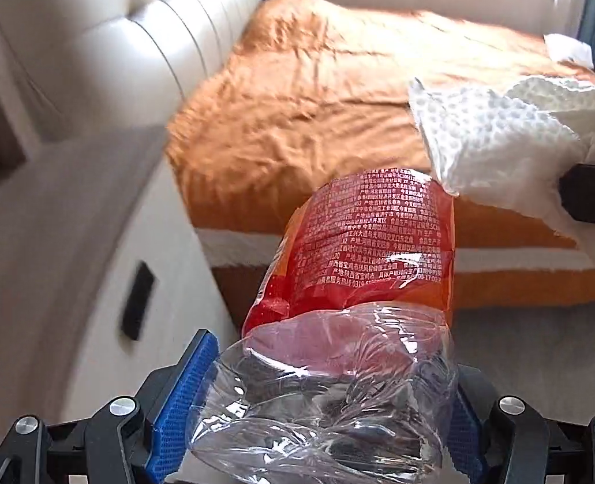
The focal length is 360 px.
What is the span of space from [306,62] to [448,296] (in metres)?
1.210

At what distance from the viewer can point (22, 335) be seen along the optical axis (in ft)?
0.625

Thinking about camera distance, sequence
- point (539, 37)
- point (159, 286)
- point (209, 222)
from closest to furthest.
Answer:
point (159, 286) → point (209, 222) → point (539, 37)

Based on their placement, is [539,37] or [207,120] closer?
[207,120]

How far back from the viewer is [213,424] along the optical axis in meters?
0.075

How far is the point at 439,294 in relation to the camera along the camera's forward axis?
0.089 m

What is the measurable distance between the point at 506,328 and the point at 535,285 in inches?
10.71

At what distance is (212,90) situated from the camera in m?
0.913

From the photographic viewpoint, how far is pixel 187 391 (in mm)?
81

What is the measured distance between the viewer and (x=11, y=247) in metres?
0.251

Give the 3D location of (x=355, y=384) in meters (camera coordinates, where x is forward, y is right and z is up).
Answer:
(0.075, 0.013, -0.032)

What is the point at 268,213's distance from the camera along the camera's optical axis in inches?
27.37

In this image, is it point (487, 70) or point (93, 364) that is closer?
point (93, 364)

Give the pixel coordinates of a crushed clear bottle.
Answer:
(324, 417)

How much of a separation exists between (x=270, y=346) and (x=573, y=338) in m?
1.313

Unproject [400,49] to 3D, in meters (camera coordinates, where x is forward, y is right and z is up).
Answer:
(1.242, 0.406, 0.775)

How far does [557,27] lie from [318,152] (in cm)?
238.6

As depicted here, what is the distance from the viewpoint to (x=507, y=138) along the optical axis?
9.0 cm
